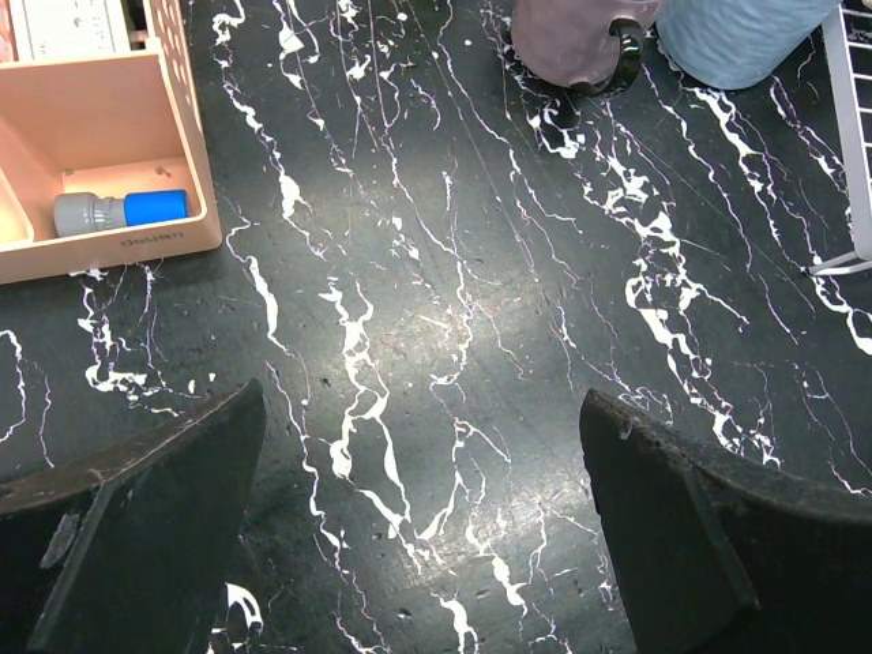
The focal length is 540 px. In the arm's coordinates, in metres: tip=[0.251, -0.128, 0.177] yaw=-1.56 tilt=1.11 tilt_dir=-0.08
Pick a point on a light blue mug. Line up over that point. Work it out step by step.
Light blue mug: at (728, 44)
Where the gripper would land: (371, 428)
Gap right in the image ≈ 0.233 m
Gap up in the image ≈ 0.260 m
Image right, in the arm's axes = (cos(yaw), sin(yaw)) = (cos(-1.56), sin(-1.56)) = (0.011, -1.000)
Image up, in the arm's axes = (-sin(yaw), cos(yaw)) = (1.000, 0.011)
Move = gap right · image right + gap up · image up = 0.233 · (0.011, -1.000) + 0.260 · (1.000, 0.011) = (0.263, -0.230) m
Target = tip + move = (0.251, -0.128) + (0.263, -0.230) = (0.514, -0.358) m
Length of the move = √(0.263² + (-0.230)²) = 0.349 m
Lined up before moving (within 0.02 m)? 0.349 ≥ 0.02, so no
